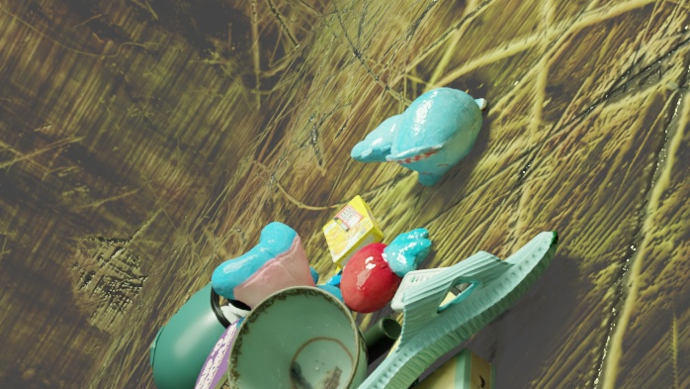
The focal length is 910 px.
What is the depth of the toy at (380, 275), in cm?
108.5
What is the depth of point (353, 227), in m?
1.29
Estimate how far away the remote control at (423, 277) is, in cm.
97.4
